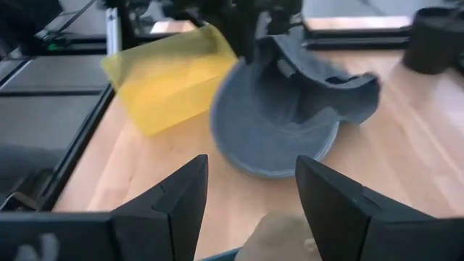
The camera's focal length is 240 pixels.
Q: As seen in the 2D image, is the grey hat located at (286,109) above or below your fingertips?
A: The grey hat located at (286,109) appears above the fingertips in the 2D image.
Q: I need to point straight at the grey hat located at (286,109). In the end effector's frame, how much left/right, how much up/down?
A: To line the gripper up with the grey hat located at (286,109) in its own frame, it should move 7.8 centimeters to the right and 4.9 centimeters down.
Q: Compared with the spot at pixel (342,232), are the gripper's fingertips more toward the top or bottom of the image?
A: The gripper's fingertips are closer to the top edge than the spot at pixel (342,232).
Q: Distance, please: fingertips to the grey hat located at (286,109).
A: The straight-line distance between the gripper tips and the grey hat located at (286,109) is 29.1 centimeters.
